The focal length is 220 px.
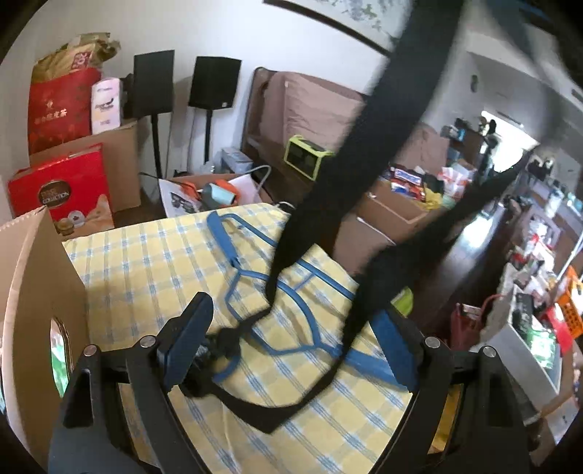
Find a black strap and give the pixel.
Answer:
[321,204]

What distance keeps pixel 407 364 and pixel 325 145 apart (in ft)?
3.128

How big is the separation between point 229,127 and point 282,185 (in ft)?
1.860

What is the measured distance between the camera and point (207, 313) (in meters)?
0.099

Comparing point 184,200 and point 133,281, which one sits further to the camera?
point 184,200

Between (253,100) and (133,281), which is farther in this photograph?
(253,100)

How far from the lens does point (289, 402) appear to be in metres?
0.150

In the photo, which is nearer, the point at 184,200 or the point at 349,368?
the point at 349,368

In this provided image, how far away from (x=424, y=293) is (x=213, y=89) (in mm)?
1524

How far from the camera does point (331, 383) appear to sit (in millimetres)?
166

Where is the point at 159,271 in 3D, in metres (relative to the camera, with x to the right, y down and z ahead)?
(-0.155, 0.043, 0.235)

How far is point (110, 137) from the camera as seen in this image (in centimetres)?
43.6

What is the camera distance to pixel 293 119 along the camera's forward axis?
0.846 metres

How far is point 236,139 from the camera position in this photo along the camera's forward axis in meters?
1.070

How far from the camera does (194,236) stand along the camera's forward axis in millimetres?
299

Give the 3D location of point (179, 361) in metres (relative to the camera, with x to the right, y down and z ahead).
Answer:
(-0.041, 0.048, 0.068)

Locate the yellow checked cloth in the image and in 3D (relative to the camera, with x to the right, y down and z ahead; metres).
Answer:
(145, 263), at (-0.179, 0.035, 0.239)

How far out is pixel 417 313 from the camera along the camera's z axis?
1029 millimetres

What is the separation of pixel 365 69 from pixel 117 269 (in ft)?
5.320
